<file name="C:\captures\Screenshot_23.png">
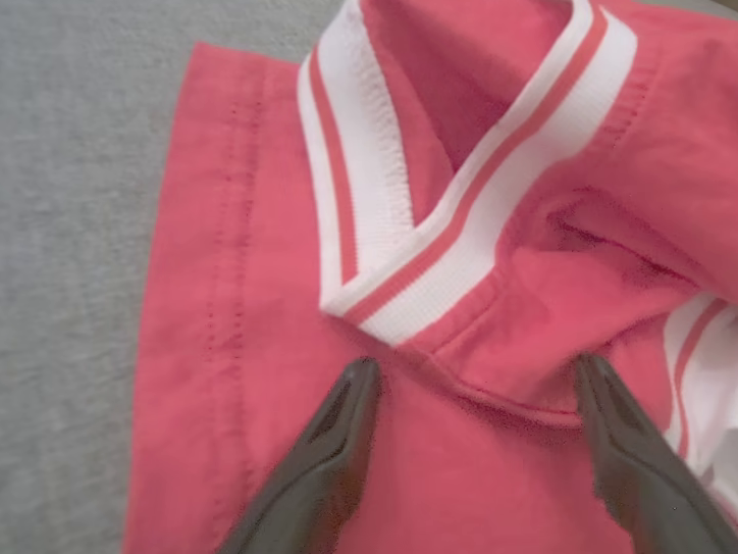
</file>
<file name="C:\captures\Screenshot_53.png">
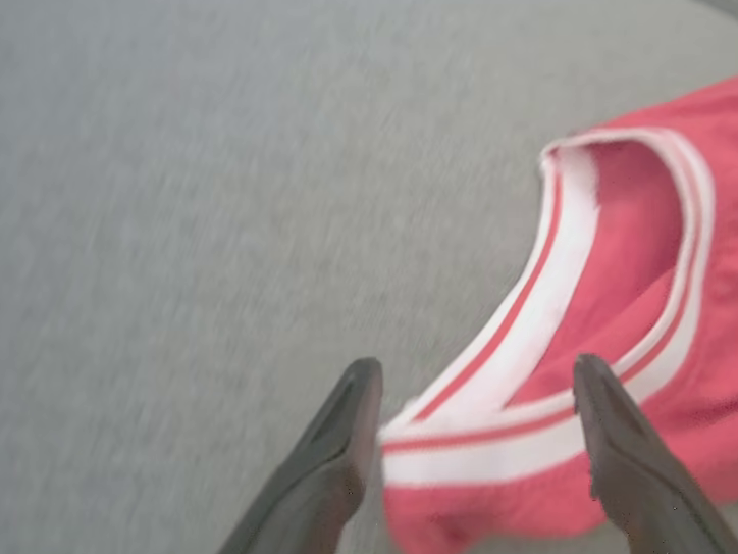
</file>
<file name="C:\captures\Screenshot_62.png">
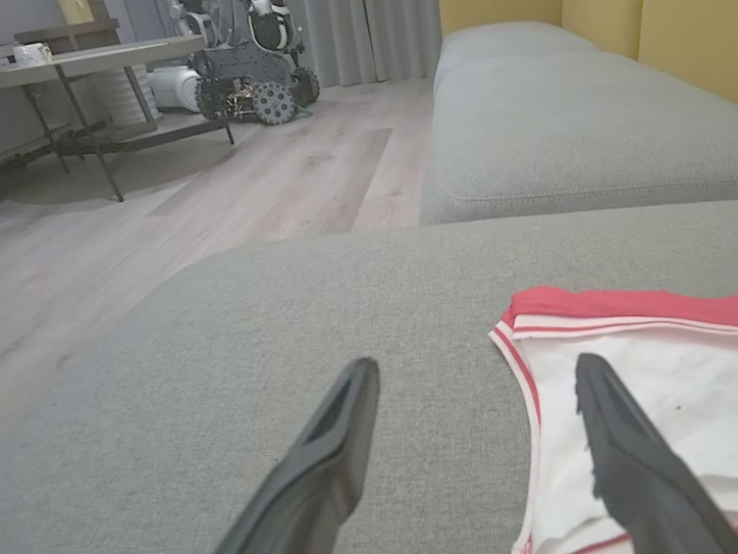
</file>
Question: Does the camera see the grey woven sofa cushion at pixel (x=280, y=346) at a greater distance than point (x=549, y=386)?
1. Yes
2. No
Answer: 1

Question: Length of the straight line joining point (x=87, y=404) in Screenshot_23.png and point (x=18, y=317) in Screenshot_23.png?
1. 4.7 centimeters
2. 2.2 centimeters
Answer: 2

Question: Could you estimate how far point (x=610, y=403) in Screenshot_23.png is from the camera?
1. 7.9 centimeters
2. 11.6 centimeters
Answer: 1

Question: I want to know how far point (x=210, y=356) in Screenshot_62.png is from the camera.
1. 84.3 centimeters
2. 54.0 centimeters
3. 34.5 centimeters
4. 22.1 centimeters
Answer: 3

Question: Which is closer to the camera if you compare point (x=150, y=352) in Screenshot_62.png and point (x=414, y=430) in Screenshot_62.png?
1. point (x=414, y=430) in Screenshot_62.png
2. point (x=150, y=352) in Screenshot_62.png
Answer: 1

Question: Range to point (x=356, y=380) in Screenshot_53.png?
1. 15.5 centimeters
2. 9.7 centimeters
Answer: 2

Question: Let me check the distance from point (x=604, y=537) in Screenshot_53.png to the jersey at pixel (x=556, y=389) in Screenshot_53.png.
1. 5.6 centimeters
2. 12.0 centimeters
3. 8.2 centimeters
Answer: 1

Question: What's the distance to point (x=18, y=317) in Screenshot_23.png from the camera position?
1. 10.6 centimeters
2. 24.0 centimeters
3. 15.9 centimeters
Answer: 1

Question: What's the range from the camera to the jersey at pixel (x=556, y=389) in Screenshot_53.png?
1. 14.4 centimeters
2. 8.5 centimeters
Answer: 1

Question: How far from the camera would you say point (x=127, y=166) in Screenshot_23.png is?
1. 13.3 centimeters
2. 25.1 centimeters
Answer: 1

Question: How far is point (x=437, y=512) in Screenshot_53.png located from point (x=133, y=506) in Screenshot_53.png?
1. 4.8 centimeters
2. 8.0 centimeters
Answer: 2

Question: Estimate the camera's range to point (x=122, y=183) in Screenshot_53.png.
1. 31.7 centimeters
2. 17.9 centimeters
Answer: 2

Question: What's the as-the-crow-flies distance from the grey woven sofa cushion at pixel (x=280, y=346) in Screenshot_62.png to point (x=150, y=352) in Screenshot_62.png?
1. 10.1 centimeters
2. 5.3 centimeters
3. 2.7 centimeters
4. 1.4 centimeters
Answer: 1

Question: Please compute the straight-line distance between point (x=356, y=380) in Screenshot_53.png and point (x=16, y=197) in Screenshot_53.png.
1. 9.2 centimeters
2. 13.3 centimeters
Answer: 2

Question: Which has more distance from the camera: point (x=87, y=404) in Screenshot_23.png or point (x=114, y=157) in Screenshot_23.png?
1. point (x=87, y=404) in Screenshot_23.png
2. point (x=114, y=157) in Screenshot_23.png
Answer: 2

